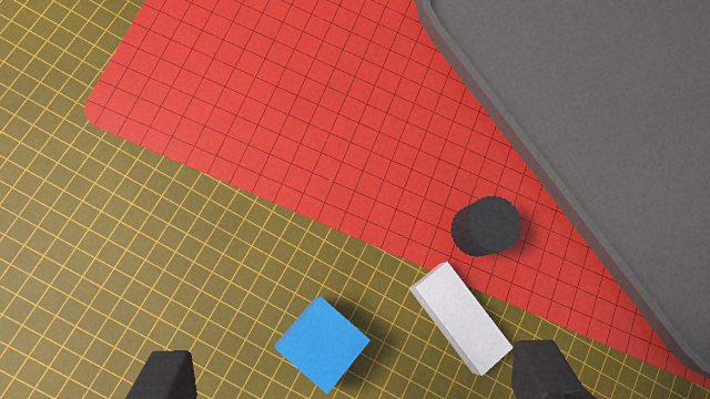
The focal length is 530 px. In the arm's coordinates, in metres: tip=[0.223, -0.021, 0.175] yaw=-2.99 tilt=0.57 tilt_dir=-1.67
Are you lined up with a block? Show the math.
Block: pixel (322, 344)
Where the gripper would land: (312, 343)
Offset right in the image ~ 0.004 m
Offset up in the image ~ -0.001 m
Image right, in the arm's axes = (cos(yaw), sin(yaw)) = (cos(-2.99), sin(-2.99)) = (-0.989, -0.151)
Image up, in the arm's axes = (-sin(yaw), cos(yaw)) = (0.151, -0.989)
Move = offset right * image right + offset up * image up = 0.004 * (-0.989, -0.151) + (-0.001) * (0.151, -0.989) = (-0.004, 0.000) m
New position = tip + move = (0.223, -0.021) + (-0.004, 0.000) = (0.219, -0.021) m
Distance to move = sqrt((-0.004)**2 + 0.000**2) = 0.004 m
Lined up (within 0.02 m)? 0.004 < 0.02, so yes
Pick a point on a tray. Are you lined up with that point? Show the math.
Tray: pixel (606, 133)
Where the gripper would land: (312, 343)
Offset right in the image ~ 0.170 m
Offset up in the image ~ 0.110 m
Image right, in the arm's axes = (cos(yaw), sin(yaw)) = (cos(-2.99), sin(-2.99)) = (-0.989, -0.151)
Image up, in the arm's axes = (-sin(yaw), cos(yaw)) = (0.151, -0.989)
Move = offset right * image right + offset up * image up = 0.170 * (-0.989, -0.151) + 0.110 * (0.151, -0.989) = (-0.152, -0.134) m
New position = tip + move = (0.223, -0.021) + (-0.152, -0.134) = (0.071, -0.155) m
Distance to move = sqrt((-0.152)**2 + (-0.134)**2) = 0.203 m
Lined up (within 0.02 m)? 0.203 >= 0.02, so no
